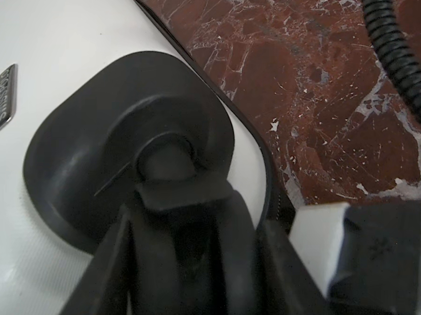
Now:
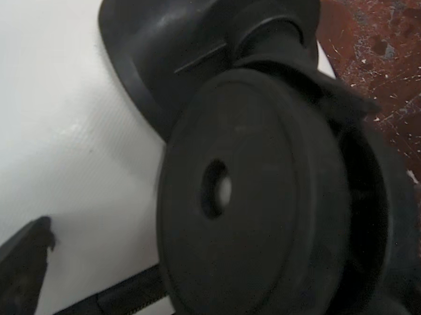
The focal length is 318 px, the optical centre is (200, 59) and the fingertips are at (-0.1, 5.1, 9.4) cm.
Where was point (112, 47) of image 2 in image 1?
[34, 194]
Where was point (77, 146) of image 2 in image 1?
[9, 293]
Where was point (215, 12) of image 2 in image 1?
[113, 142]
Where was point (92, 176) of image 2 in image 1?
[26, 313]
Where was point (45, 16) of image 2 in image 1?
out of view
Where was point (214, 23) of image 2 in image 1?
[116, 149]
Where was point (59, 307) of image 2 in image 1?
out of view
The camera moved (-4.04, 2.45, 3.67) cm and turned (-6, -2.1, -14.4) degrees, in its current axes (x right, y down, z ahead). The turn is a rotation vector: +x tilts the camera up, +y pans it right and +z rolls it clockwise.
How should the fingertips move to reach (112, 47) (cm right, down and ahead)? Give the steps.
Match in image 1: (34, 194)
Lens distortion: small
Corrected for the turn = (34, 194) rotated by (6, 2.1, 14.4) degrees = (31, 113)
Parallax in x = 31 - 112 = -81 px
Pixels from centre = 31 - 200 = -169 px
Depth = (focal length * move right - pixels from centre * move ahead) / parallax = (318 * (-4.04) - (-169) * 3.67) / (-81) = (-1284.72 - (-620.23)) / (-81) = -664.49 / (-81) = 8.2 cm
Right of the camera = (x - centre x) * depth / focal length = (112 - 200) * 8.2 / 318 = -2.3 cm
Down from the camera = (y - centre y) * depth / focal length = (47 - 59) * 8.2 / 318 = -0.3 cm
Offset = (right, down, depth) - fingertips = (-2.3, -0.3, 8.2) - (-0.1, 5.1, 9.4) = (-2.2, -5.4, -1.2) cm
Would the fingertips close on that exact spot? no
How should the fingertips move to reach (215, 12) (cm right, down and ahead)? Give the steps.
Match in image 1: (113, 142)
Lens distortion: small
Corrected for the turn = (113, 142) rotated by (6, 2.1, 14.4) degrees = (113, 85)
Parallax in x = 113 - 215 = -102 px
Pixels from centre = 113 - 200 = -87 px
Depth = (focal length * move right - pixels from centre * move ahead) / parallax = (318 * (-4.04) - (-87) * 3.67) / (-102) = (-1284.72 - (-319.29)) / (-102) = -965.43 / (-102) = 9.5 cm
Right of the camera = (x - centre x) * depth / focal length = (215 - 200) * 9.5 / 318 = 0.4 cm
Down from the camera = (y - centre y) * depth / focal length = (12 - 59) * 9.5 / 318 = -1.4 cm
Offset = (right, down, depth) - fingertips = (0.4, -1.4, 9.5) - (-0.1, 5.1, 9.4) = (0.5, -6.5, 0.1) cm
Would the fingertips close on that exact spot? no
